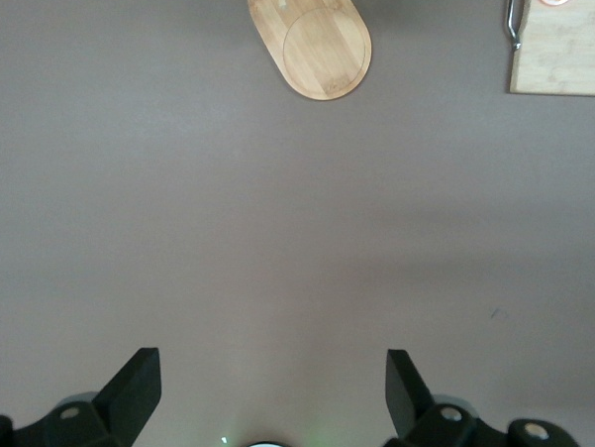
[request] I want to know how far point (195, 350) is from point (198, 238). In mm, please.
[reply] 197
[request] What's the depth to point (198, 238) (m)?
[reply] 0.621
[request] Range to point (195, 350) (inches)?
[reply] 25.8
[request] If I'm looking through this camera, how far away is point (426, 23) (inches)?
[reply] 22.1
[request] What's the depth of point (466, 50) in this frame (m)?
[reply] 0.566
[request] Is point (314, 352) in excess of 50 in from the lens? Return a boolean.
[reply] False
